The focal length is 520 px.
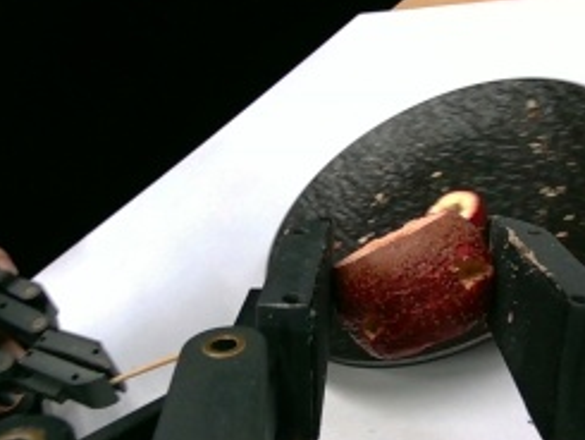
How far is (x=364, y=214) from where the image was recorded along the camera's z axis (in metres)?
0.32

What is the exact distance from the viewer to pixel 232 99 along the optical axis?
93.1 centimetres

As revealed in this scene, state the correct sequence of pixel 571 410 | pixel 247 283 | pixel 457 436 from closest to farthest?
pixel 571 410 → pixel 457 436 → pixel 247 283

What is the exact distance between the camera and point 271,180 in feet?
1.51

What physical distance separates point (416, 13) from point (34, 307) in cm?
48.7

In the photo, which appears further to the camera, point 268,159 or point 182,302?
point 268,159

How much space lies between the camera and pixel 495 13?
17.76 inches

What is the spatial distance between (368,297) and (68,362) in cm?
20.0

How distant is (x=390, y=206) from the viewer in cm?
31.1

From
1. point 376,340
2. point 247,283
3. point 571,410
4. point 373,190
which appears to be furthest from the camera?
point 247,283

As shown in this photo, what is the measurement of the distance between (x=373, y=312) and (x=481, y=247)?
0.02 metres

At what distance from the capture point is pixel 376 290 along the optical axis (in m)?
0.09

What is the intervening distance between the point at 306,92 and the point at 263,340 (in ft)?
1.77

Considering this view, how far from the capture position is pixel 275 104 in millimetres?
614

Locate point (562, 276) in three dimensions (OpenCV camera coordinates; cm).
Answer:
(3.9, 0.8, 7.0)

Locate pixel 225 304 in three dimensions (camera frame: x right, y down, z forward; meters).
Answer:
(-0.043, 0.057, 0.358)

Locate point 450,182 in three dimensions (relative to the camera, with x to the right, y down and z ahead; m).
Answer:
(0.092, -0.022, 0.293)

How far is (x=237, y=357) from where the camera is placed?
2.55 inches

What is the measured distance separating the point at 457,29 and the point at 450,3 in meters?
0.13

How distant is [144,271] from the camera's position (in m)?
0.47

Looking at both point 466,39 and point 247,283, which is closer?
point 247,283

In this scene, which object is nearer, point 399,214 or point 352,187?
point 399,214
